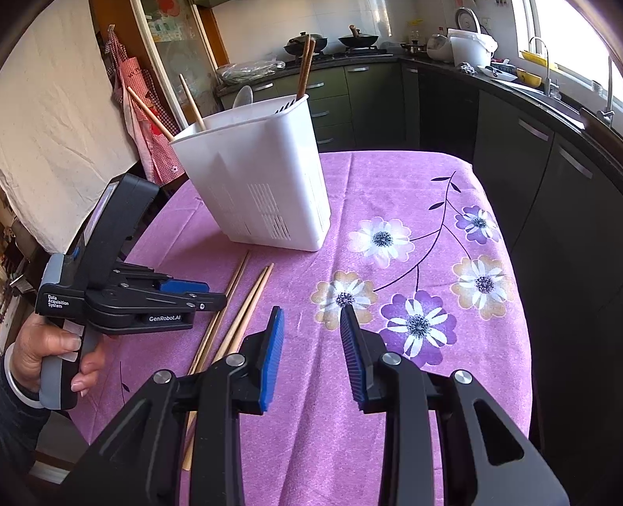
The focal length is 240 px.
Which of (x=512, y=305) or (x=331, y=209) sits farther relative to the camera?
(x=331, y=209)

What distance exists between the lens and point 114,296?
0.382 ft

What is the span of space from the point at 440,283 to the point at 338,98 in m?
1.646

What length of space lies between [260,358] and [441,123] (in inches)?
54.48

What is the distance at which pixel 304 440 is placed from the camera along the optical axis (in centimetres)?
14.7

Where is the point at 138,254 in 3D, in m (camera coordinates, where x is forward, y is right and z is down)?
(0.361, -0.315, 0.002)

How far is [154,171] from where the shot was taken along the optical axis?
102.8 centimetres

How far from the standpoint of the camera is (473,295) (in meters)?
0.193

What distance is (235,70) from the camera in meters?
1.279

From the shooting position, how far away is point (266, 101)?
201mm

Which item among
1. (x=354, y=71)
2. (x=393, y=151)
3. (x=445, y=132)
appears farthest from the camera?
(x=354, y=71)

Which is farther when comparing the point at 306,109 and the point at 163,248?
the point at 163,248

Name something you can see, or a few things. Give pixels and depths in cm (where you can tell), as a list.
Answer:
- chopsticks [236,323]: 22.9 cm
- checked apron [134,75]
- table [409,185]: 31.7 cm

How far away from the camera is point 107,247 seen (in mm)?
114

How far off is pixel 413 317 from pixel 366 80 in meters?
1.691

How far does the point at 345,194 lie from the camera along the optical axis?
330mm

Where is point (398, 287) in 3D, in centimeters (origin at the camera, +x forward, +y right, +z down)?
(22.0, 8.3, 3.3)

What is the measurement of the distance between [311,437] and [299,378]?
5.3 cm
